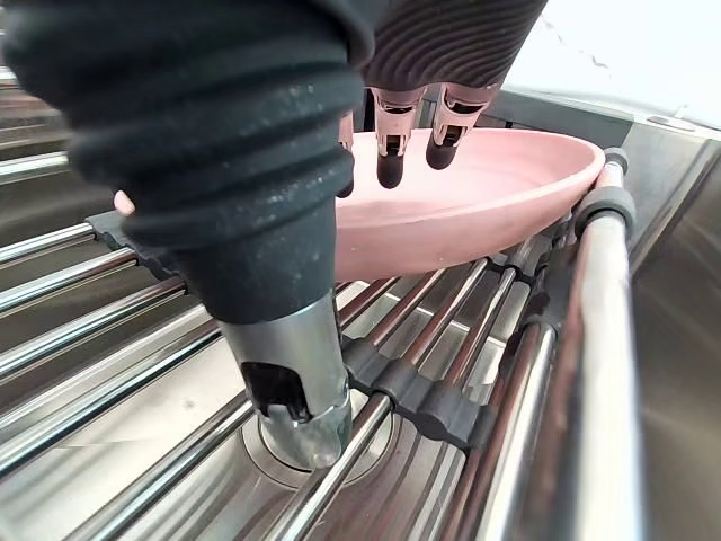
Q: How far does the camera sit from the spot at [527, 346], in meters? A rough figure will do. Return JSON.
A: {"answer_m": 0.10}
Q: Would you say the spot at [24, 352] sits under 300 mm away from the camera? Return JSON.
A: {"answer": true}
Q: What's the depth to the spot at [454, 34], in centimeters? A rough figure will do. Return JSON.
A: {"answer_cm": 7}
